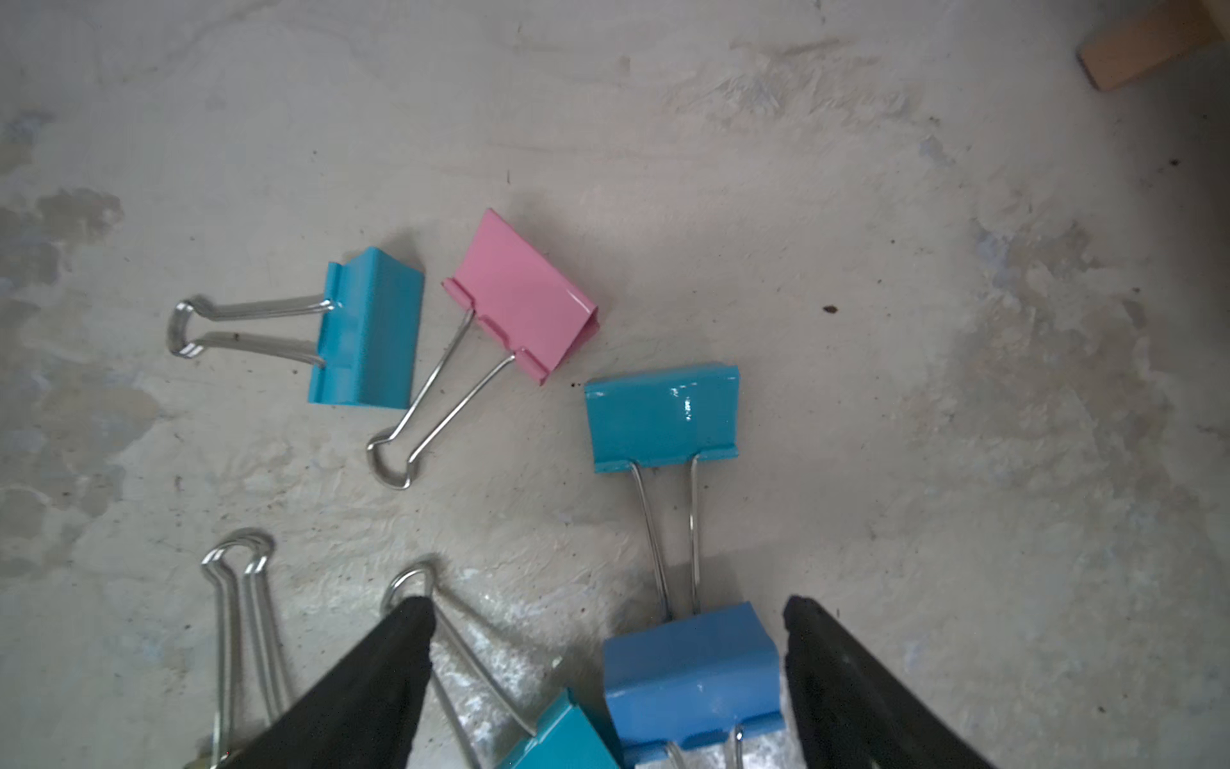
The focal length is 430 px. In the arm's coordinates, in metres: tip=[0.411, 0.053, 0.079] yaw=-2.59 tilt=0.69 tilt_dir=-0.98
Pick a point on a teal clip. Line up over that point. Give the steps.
Teal clip: pixel (662, 416)
Going straight down, the gripper lands at: (615, 573)
Error right in the picture ≈ 0.016 m
Error up in the picture ≈ 0.050 m
Picture right, in the arm's axes = (cos(yaw), sin(yaw)) = (cos(-2.59), sin(-2.59)) = (-0.852, -0.524)
Picture up, in the arm's axes = (-sin(yaw), cos(yaw)) = (0.524, -0.852)
Move = error right · picture right + error up · picture up = 0.016 · (-0.852, -0.524) + 0.050 · (0.524, -0.852) = (0.013, -0.051) m
Goal = tip + move = (0.411, 0.053) + (0.013, -0.051) = (0.424, 0.002) m
Length of the move = √(0.013² + (-0.051)²) = 0.053 m
Lined up before the move (within 0.02 m)? 0.053 ≥ 0.02, so no
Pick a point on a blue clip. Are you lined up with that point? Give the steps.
Blue clip: pixel (689, 666)
Going straight down, the gripper lands at: (615, 573)
Error right in the picture ≈ 0.022 m
Error up in the picture ≈ -0.019 m
Picture right, in the arm's axes = (cos(yaw), sin(yaw)) = (cos(-2.59), sin(-2.59)) = (-0.852, -0.524)
Picture up, in the arm's axes = (-sin(yaw), cos(yaw)) = (0.524, -0.852)
Move = error right · picture right + error up · picture up = 0.022 · (-0.852, -0.524) + (-0.019) · (0.524, -0.852) = (-0.029, 0.005) m
Goal = tip + move = (0.411, 0.053) + (-0.029, 0.005) = (0.382, 0.058) m
Length of the move = √((-0.029)² + 0.005²) = 0.029 m
Lined up (within 0.02 m)? 0.029 ≥ 0.02, so no
